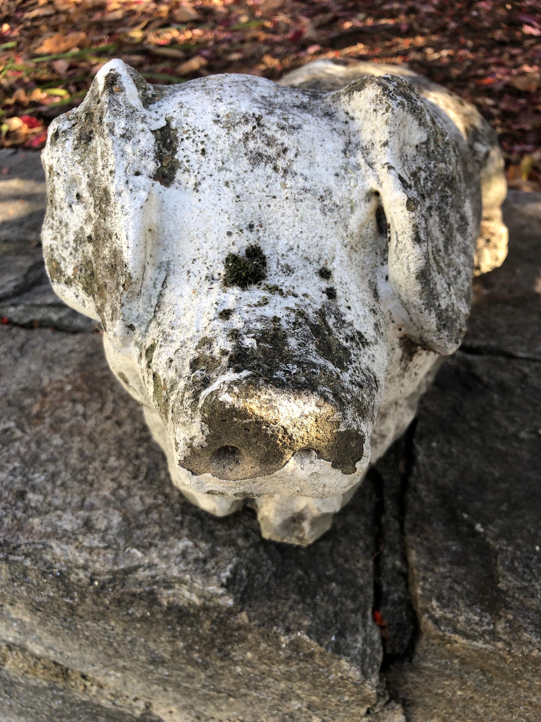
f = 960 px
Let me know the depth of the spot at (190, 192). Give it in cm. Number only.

51.3

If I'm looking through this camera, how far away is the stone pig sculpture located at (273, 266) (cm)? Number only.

50.8

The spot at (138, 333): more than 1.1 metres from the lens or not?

No.

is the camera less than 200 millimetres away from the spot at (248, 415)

No.

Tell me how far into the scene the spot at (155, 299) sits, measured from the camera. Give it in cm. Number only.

51.8

